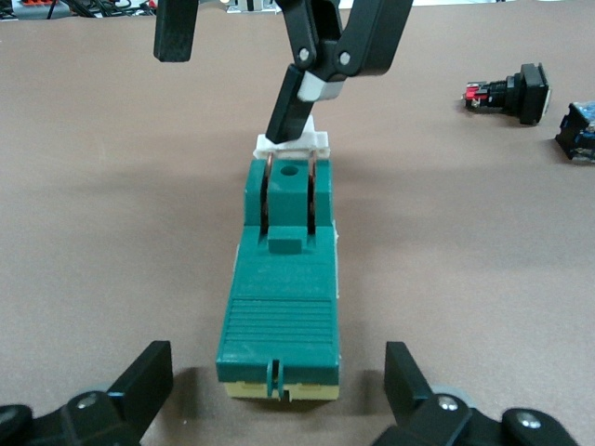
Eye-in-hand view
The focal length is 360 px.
Which lies at a shorter distance from the camera: the load switch at pixel column 282, row 293 or the point at column 200, row 133?
=> The load switch at pixel column 282, row 293.
Depth of the point at column 132, row 290 from the viewer, in inches? No need to be exact. Write numbers in words.
=> Seven inches.
How far back from the lens is the point at column 187, row 360, in inches? No need to be exact. Write numbers in words.
=> Six inches.
Is it the case that the point at column 33, row 320 lies farther from the camera than the point at column 266, row 401? Return a boolean.
=> True
Out of the point at column 32, row 183 and the point at column 472, row 29, which is closer in?
=> The point at column 32, row 183.
